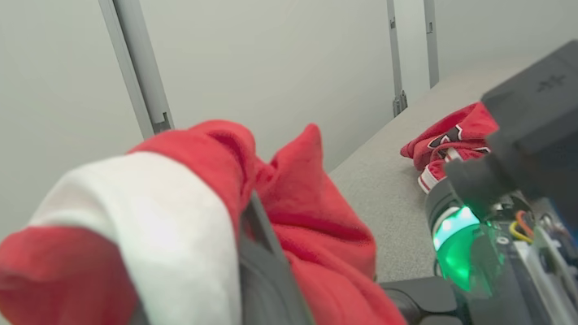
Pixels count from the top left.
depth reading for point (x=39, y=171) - 22 inches
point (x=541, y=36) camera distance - 50 inches
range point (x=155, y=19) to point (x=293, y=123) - 19 inches
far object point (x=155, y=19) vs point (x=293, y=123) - Point (x=293, y=123)
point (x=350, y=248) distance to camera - 4 inches
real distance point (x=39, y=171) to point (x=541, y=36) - 54 inches
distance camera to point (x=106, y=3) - 24 inches
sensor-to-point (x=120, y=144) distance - 26 inches
